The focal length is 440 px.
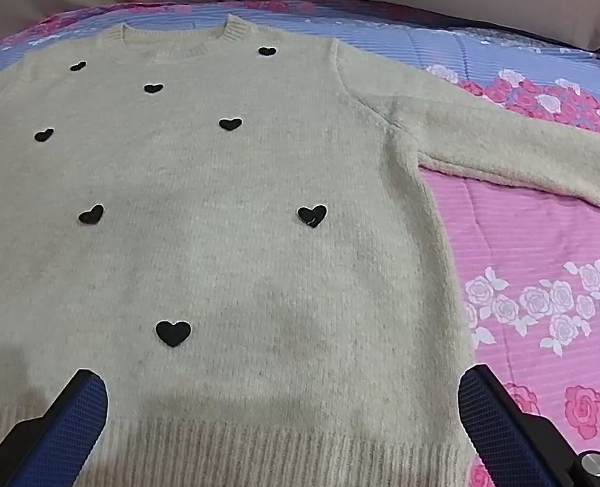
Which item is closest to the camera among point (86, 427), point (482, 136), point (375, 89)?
point (86, 427)

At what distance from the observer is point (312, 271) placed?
0.918ft

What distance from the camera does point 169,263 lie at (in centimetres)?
27.6

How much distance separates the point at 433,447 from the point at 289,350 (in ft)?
0.322

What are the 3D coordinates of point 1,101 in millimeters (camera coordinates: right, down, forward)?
(-339, -165, 398)

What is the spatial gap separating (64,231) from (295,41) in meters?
0.346

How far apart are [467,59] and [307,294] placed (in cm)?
41.7

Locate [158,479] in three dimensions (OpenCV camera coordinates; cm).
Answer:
(-7.1, 12.0, 19.2)

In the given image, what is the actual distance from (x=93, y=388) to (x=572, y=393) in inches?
11.01

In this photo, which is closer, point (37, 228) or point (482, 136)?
point (37, 228)

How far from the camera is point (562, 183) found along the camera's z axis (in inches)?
13.86

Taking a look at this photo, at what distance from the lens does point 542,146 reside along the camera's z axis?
1.188ft

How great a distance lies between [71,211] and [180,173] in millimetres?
91

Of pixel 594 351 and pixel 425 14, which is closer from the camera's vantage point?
pixel 594 351

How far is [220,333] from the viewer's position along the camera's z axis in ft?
0.817

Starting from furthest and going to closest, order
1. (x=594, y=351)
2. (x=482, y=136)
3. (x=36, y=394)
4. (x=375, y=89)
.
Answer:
(x=375, y=89) → (x=482, y=136) → (x=594, y=351) → (x=36, y=394)

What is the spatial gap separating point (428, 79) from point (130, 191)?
1.118 feet

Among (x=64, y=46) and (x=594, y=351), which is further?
(x=64, y=46)

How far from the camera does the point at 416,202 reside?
1.038 ft

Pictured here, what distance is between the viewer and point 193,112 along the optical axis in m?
0.386

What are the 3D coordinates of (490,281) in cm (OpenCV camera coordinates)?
(13.7, 2.7, 29.4)

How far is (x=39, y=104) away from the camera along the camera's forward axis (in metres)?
0.394

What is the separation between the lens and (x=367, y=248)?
0.292 meters
